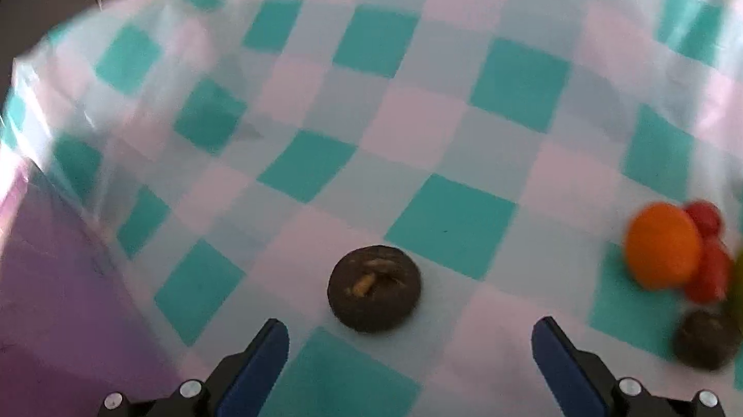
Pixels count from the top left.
From this photo, how wide is the dark brown fruit at pixel (374, 288)?
Answer: about 1.8 inches
camera to the orange distance pls
Answer: about 4.9 inches
Please compute the straight-line distance between the dark brown fruit at pixel (374, 288) and the orange at pixel (663, 242).
Answer: about 5.8 inches
